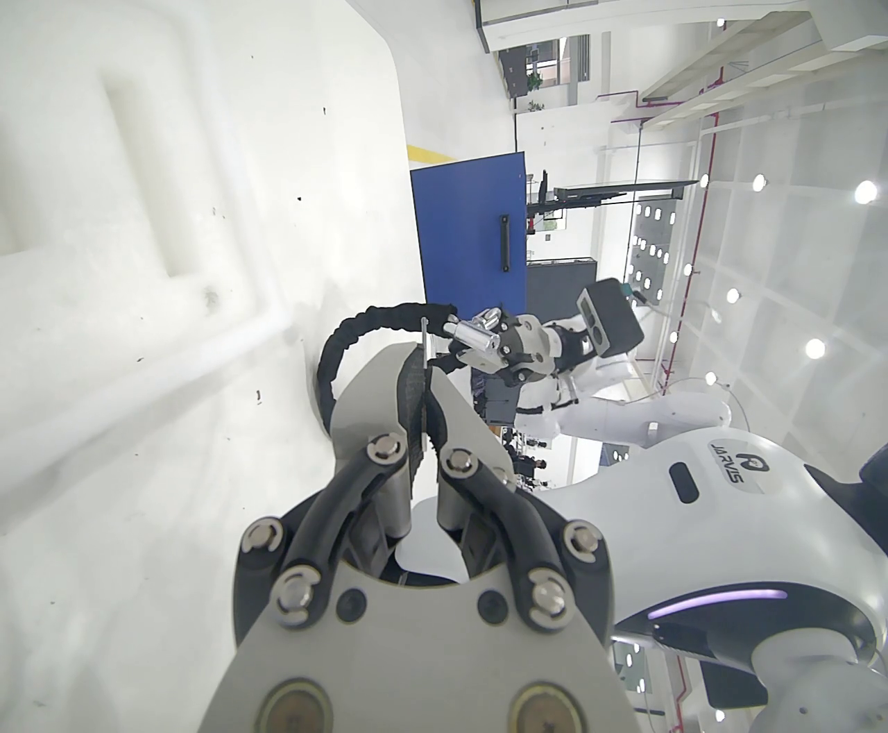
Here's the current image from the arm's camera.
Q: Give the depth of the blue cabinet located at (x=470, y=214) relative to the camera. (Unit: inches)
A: The camera is 32.9 in from the blue cabinet located at (x=470, y=214).
